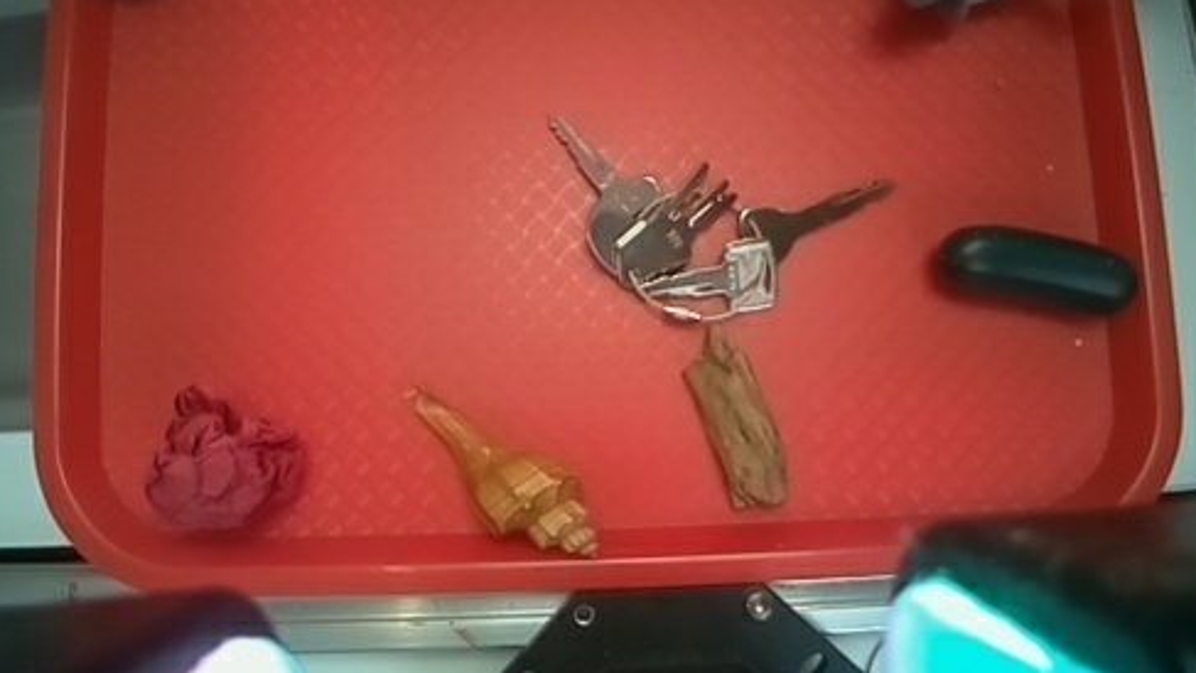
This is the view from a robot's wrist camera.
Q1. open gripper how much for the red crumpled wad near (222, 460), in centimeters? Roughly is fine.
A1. Approximately 5 centimeters.

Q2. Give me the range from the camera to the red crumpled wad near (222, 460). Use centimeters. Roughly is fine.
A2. I'd estimate 27 centimeters.

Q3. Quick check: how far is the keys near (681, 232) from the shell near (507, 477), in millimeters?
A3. Somewhere around 108 millimeters.

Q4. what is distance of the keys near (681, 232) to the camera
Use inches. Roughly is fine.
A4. Approximately 12 inches.

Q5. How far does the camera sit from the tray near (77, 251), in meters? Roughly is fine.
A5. It's roughly 0.29 meters from the lens.

